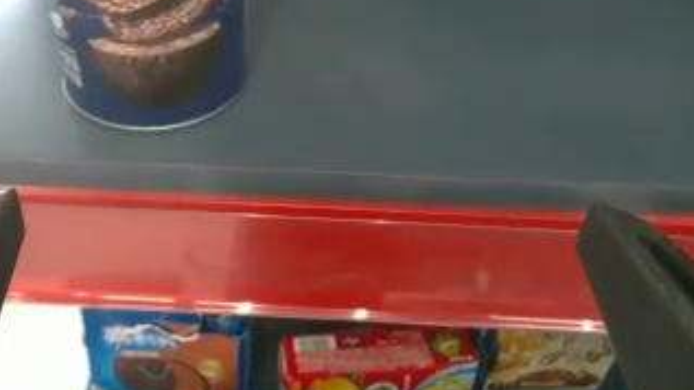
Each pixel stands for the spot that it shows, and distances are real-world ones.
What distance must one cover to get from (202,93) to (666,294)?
16.6 cm

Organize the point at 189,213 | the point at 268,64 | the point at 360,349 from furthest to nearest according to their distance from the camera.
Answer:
1. the point at 360,349
2. the point at 268,64
3. the point at 189,213

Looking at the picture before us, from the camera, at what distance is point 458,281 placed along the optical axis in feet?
0.769

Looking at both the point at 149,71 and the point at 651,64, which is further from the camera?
the point at 651,64

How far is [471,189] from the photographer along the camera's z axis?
23.0 centimetres

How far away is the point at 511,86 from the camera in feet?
0.882

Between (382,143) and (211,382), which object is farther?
(211,382)

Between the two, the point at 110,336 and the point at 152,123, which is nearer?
the point at 152,123

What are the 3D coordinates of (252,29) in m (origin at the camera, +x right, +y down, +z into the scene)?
(-0.037, -0.064, 0.284)

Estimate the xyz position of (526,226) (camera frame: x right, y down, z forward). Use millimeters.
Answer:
(54, 10, 229)

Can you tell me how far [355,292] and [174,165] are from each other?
71mm

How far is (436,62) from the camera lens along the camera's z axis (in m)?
0.276

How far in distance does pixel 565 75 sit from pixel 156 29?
0.148m

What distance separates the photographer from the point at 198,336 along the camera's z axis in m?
0.531

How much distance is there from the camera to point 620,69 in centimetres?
28.2

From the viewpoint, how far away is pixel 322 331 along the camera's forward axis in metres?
0.540

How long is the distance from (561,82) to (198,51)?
131mm

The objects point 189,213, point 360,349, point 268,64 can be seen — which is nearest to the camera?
point 189,213

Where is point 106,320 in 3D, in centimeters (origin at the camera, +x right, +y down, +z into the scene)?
(-18.6, 9.7, 52.9)

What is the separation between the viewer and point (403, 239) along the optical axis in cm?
22.8

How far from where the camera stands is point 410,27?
0.292 metres

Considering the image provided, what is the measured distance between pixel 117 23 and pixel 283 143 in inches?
2.51

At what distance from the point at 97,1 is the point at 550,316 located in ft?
0.566
